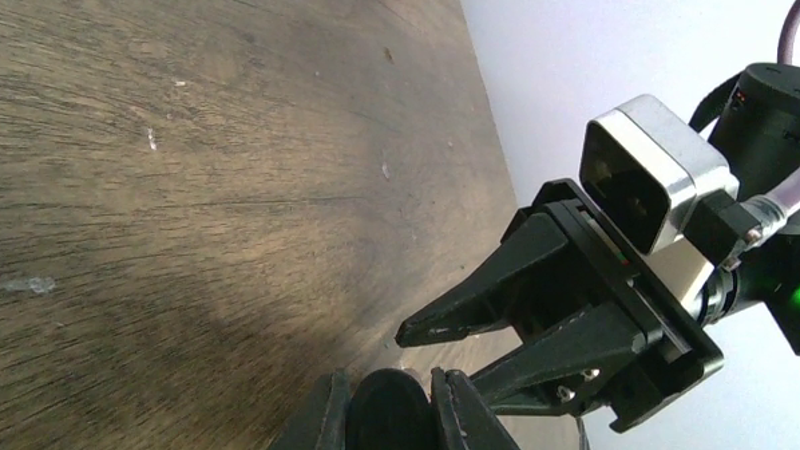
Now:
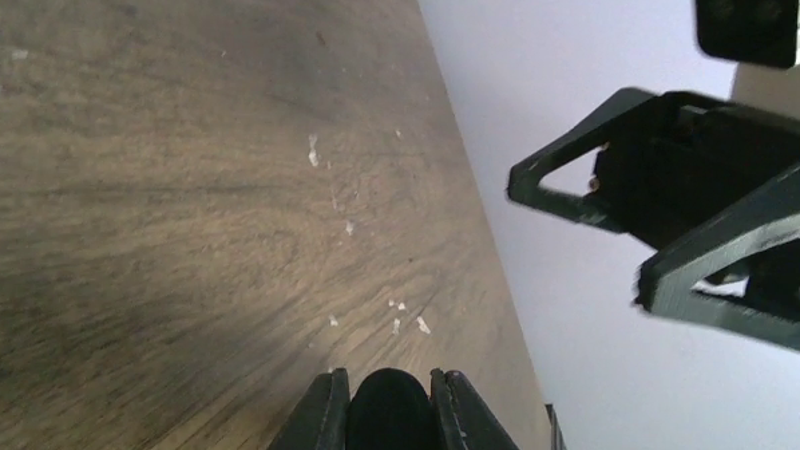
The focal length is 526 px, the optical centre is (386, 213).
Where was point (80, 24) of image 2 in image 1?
[218, 53]
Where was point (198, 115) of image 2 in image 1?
[301, 132]
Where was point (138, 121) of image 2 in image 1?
[259, 139]
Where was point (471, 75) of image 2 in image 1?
[513, 85]
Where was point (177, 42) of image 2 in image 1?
[283, 65]
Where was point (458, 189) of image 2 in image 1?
[499, 197]
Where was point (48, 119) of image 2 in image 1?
[201, 140]
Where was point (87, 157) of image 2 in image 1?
[227, 172]
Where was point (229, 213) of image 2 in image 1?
[325, 222]
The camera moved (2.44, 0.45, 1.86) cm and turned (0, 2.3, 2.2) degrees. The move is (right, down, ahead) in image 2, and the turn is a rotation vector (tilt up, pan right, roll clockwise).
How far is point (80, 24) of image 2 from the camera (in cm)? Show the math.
Match in image 1: (218, 53)
Lens distortion: small
With the camera's turn undone = (218, 53) rotated by (0, -2.3, -2.2) degrees = (188, 58)
Parallax in x = 188 - 80 = 108 px
Pixels from centre = 188 - 386 = -198 px
Depth = (focal length * move right - pixels from centre * move ahead) / parallax = (526 * 2.44 - (-198) * 1.86) / 108 = (1283.44 - (-368.28)) / 108 = 1651.72 / 108 = 15.3 cm
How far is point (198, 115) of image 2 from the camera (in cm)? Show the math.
Match in image 1: (301, 132)
Lens distortion: small
With the camera's turn undone = (301, 132) rotated by (0, -2.3, -2.2) degrees = (276, 135)
Parallax in x = 276 - 198 = 78 px
Pixels from centre = 276 - 386 = -110 px
Depth = (focal length * move right - pixels from centre * move ahead) / parallax = (526 * 2.44 - (-110) * 1.86) / 78 = (1283.44 - (-204.6)) / 78 = 1488.04 / 78 = 19.1 cm
